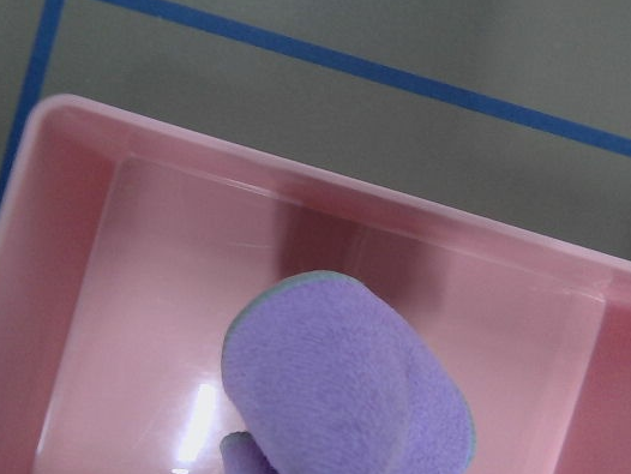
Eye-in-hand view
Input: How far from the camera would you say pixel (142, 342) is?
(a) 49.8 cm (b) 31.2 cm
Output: b
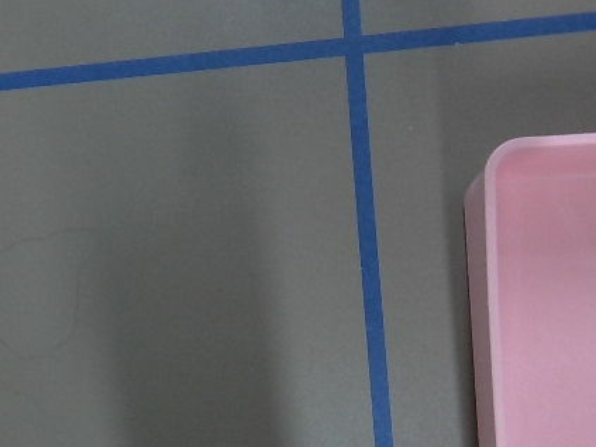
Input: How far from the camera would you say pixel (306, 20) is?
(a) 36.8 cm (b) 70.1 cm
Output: a
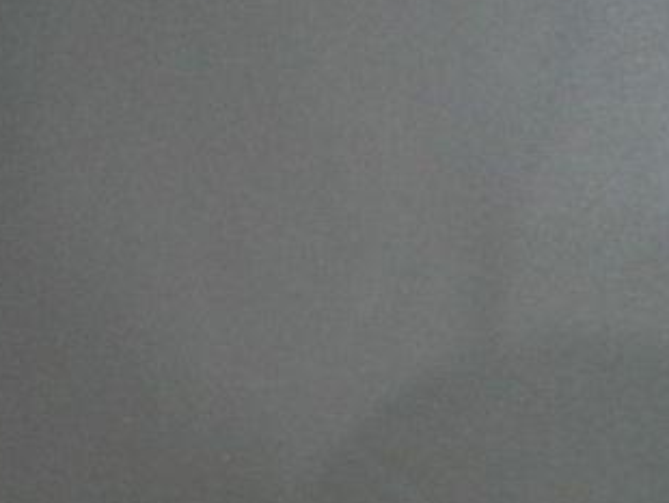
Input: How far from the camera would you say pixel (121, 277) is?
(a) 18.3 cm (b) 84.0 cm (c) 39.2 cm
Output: a
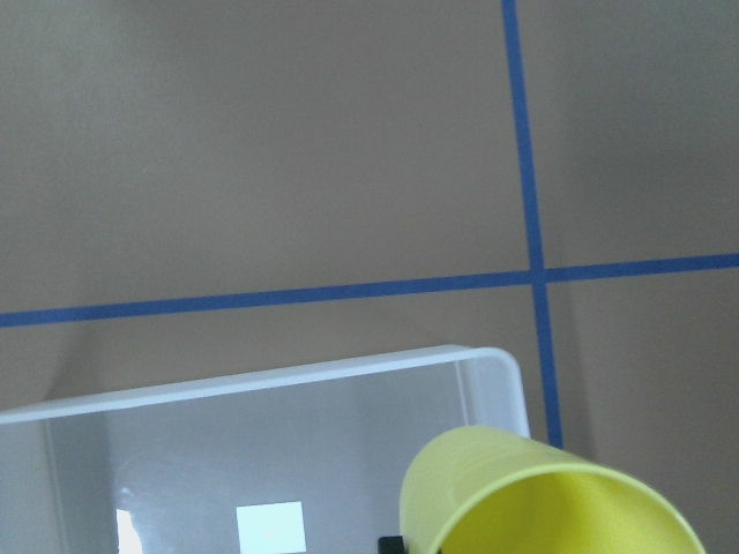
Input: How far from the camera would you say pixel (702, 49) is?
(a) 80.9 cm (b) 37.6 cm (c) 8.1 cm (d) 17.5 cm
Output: b
